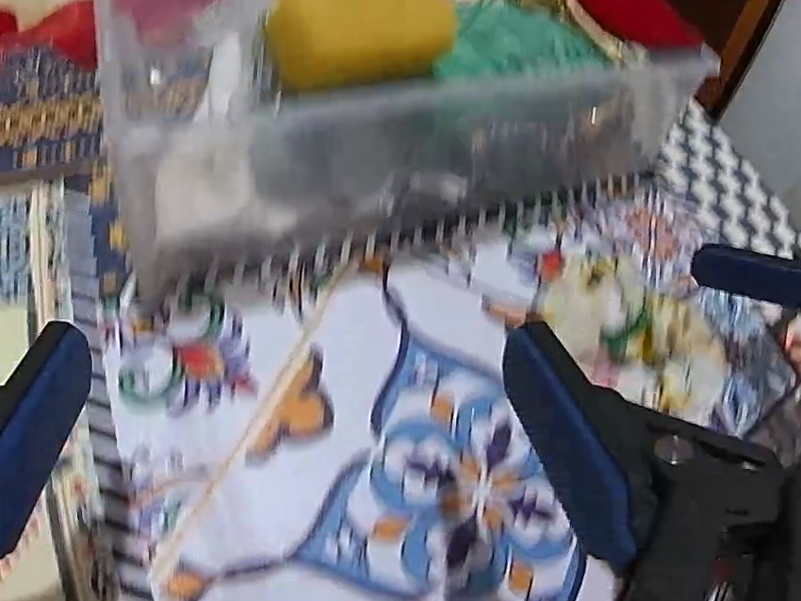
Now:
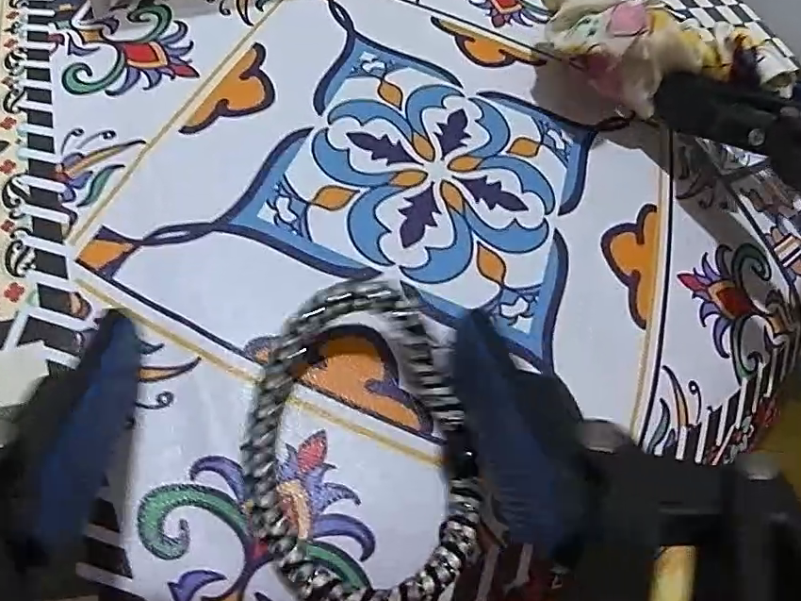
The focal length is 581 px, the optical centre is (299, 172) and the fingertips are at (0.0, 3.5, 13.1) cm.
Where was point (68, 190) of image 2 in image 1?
[143, 522]
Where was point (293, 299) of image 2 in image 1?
out of view
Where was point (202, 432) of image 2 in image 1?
out of view
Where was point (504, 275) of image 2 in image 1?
[531, 585]
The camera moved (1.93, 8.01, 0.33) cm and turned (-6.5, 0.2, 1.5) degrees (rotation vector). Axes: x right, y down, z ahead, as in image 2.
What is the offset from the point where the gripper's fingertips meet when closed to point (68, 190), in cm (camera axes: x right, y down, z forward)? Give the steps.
Same point in image 1: (143, 522)
Lens distortion: too large to triangulate
Estimated depth ≈ 14.9 cm
Right of the camera ≈ -6.3 cm
Down from the camera ≈ 0.5 cm
From the fingertips = (right, down, depth) − fingertips = (-6.3, 0.5, 14.9) − (0.0, 3.5, 13.1) = (-6.3, -3.0, 1.8) cm
Between the fingers? no
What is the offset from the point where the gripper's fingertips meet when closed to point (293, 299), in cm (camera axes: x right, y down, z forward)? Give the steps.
Same point in image 1: out of view, so can't triangulate
Estimated depth ≈ 13.4 cm
Right of the camera = (x − centre x) × depth / focal length = (293 − 299) × 13.4 / 581 = -0.1 cm
Down from the camera = (y − centre y) × depth / focal length = (299 − 172) × 13.4 / 581 = 2.9 cm
From the fingertips = (right, down, depth) − fingertips = (-0.1, 2.9, 13.4) − (0.0, 3.5, 13.1) = (-0.1, -0.6, 0.3) cm
Between the fingers? yes
